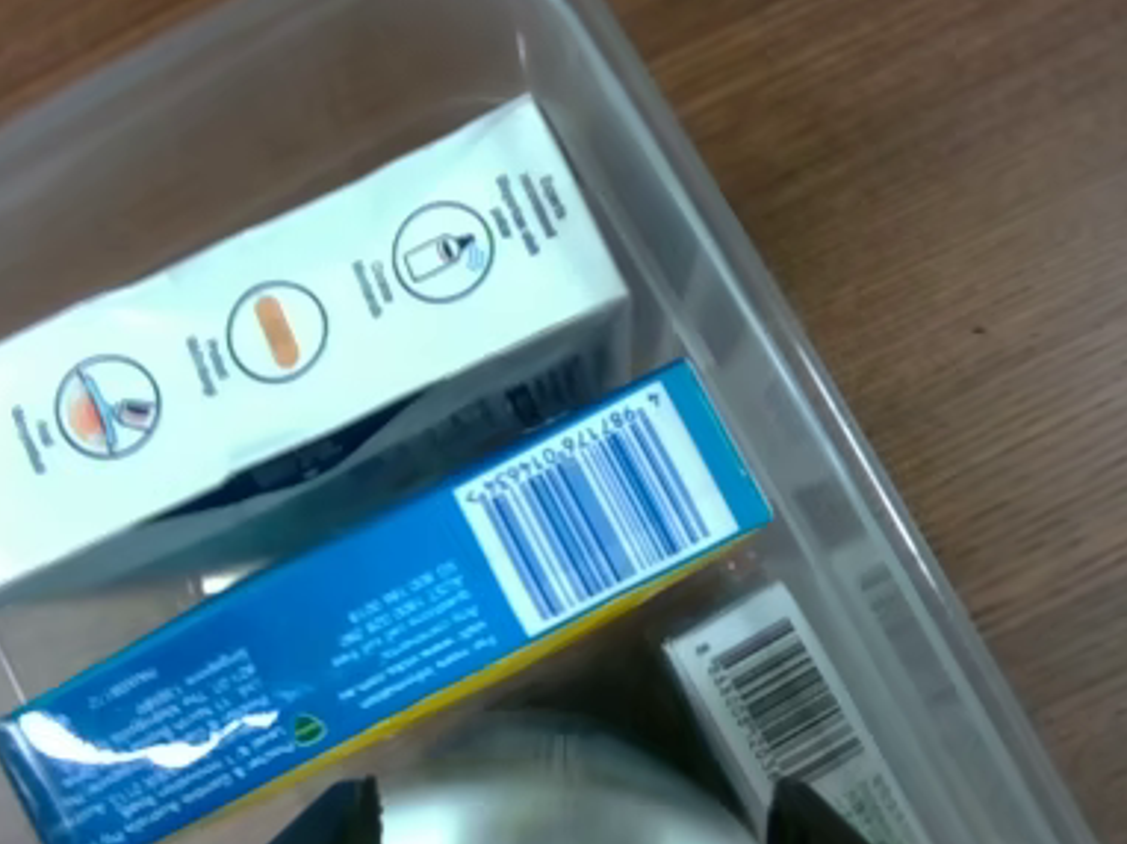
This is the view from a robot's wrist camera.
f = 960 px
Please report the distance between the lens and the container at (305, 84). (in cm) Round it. Around 23 cm.
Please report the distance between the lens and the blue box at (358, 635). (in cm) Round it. Around 13 cm.
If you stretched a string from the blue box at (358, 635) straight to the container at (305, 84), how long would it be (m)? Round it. Roughly 0.15 m in a straight line.
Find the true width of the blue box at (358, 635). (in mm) 27 mm or so.
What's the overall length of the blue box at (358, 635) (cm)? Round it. Looks like 11 cm.
